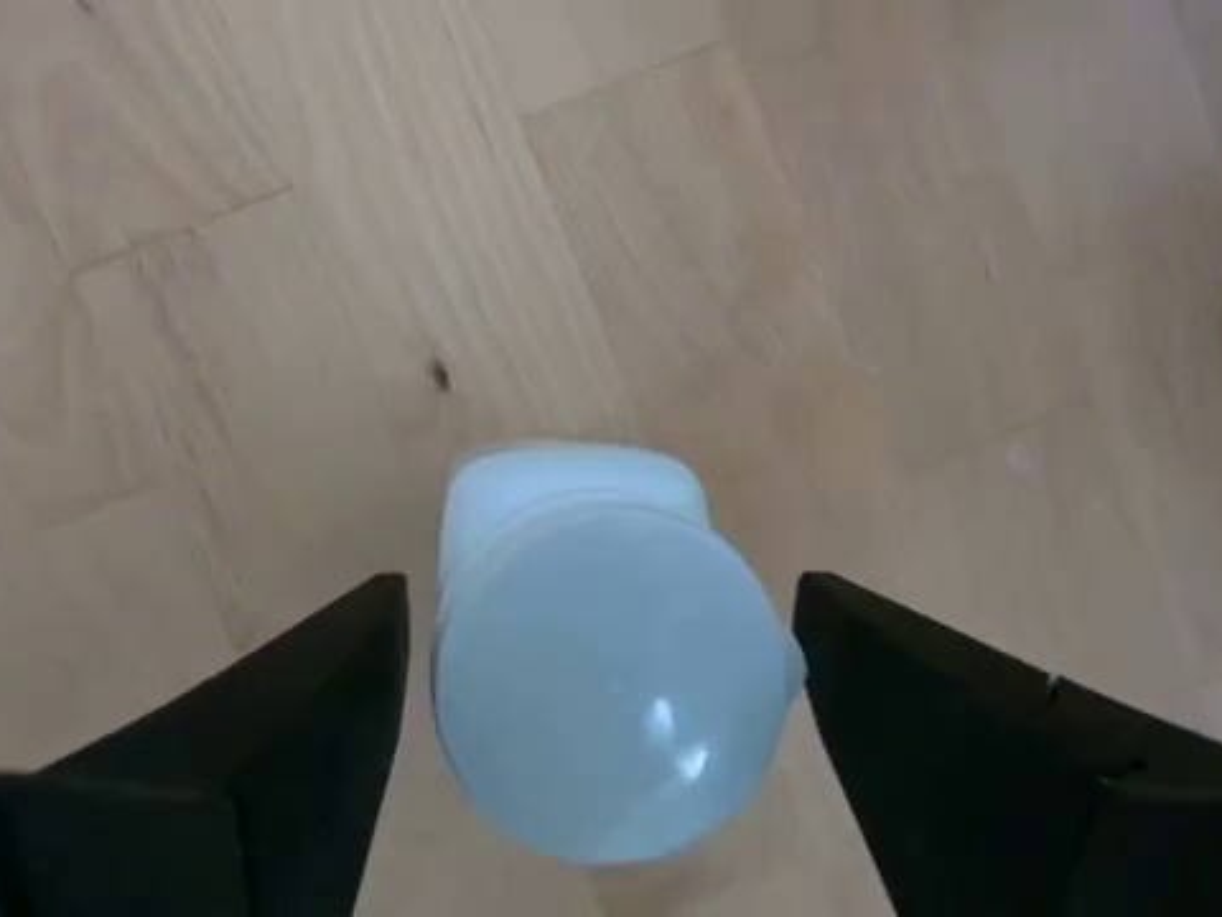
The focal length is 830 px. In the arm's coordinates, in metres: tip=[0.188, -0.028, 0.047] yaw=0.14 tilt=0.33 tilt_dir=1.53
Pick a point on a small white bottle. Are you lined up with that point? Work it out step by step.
Small white bottle: pixel (609, 655)
Spot straight below the gripper: (603, 604)
Offset right in the picture ~ -0.003 m
Offset up in the picture ~ -0.001 m
Picture right, in the arm's axes = (cos(yaw), sin(yaw)) = (cos(0.14), sin(0.14)) = (0.990, 0.140)
Picture up, in the arm's axes = (-sin(yaw), cos(yaw)) = (-0.140, 0.990)
Move = offset right * picture right + offset up * picture up = -0.003 * (0.990, 0.140) + (-0.001) * (-0.140, 0.990) = (-0.003, -0.001) m
New position = tip + move = (0.188, -0.028) + (-0.003, -0.001) = (0.185, -0.029) m
Distance to move = sqrt((-0.003)**2 + (-0.001)**2) = 0.003 m
Lined up (within 0.02 m)? 0.003 < 0.02, so yes
